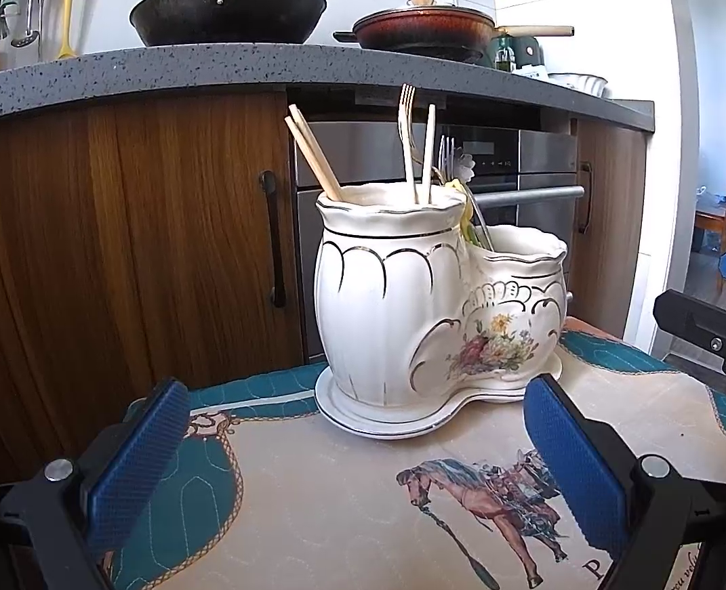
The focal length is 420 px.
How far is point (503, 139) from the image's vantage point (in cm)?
60.2

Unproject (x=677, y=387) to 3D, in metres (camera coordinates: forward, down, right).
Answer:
(0.272, 0.082, 0.264)

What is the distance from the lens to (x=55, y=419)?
36.7cm

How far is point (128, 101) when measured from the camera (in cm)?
32.4

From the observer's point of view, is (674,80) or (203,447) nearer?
(203,447)

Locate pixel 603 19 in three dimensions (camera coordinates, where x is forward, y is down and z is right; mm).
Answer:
(873, -792, 720)

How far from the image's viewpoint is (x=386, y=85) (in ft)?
1.429

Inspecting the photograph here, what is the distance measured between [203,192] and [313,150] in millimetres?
219

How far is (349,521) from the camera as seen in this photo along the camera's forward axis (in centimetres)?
19.8

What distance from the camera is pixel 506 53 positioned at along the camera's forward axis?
98.0 centimetres

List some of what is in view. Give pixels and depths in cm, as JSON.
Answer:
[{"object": "grey countertop", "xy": [223, 70], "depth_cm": 34.0}, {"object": "pale fork", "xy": [407, 141], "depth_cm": 26.3}, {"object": "quilted cloth", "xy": [331, 555], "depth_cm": 17.7}, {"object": "white ceramic utensil holder", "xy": [426, 304], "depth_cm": 21.2}, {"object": "black wok", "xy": [230, 13], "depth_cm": 49.3}]

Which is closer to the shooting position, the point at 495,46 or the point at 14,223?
the point at 14,223

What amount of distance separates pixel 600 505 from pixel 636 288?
4.128 ft

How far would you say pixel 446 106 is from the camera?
2.159 feet

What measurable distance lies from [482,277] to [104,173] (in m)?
0.350

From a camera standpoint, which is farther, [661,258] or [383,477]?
[661,258]

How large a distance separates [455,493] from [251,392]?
0.547ft

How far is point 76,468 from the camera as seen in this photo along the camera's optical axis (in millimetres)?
65
